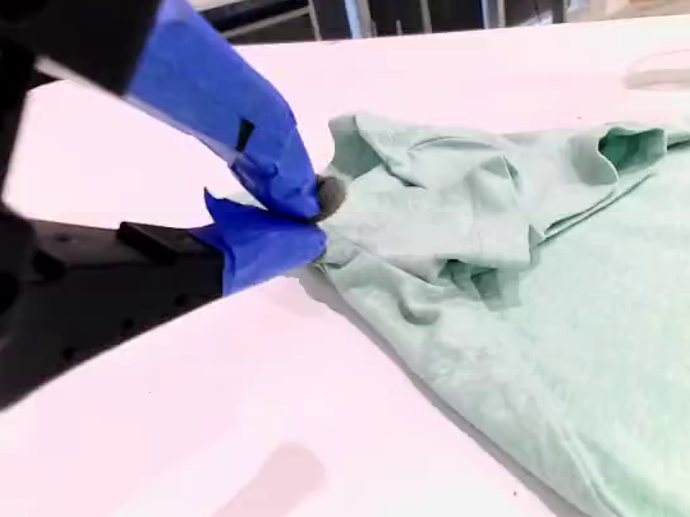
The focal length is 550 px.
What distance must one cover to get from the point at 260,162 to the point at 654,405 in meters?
0.120

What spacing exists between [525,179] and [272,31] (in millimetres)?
2582

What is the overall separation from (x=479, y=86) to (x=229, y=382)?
446 mm

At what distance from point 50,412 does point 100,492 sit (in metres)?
0.050

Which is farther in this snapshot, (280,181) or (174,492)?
(174,492)

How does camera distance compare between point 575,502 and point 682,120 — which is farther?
point 682,120

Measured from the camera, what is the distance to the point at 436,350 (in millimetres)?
163

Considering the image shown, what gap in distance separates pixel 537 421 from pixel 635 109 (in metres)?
0.334

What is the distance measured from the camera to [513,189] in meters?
0.230

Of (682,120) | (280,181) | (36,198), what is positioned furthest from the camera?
(36,198)

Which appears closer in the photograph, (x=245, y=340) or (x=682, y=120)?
(x=245, y=340)

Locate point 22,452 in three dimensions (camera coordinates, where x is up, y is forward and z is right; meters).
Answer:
(-0.066, 0.184, -0.100)

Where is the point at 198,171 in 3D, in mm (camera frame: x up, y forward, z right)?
(71, 413, -108)

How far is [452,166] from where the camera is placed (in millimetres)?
279

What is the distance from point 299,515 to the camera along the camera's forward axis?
0.139 meters

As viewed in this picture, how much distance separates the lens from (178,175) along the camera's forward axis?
41.8 cm

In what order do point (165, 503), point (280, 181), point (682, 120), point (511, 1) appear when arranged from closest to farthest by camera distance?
point (280, 181)
point (165, 503)
point (682, 120)
point (511, 1)

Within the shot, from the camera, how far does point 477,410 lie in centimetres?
14.4

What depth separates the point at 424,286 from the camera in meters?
0.182

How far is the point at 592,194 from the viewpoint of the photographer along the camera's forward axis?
0.768 ft

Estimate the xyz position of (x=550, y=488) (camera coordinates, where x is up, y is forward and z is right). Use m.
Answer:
(-0.058, 0.129, 0.048)

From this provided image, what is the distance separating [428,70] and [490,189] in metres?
0.475

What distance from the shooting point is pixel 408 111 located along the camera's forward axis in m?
0.497
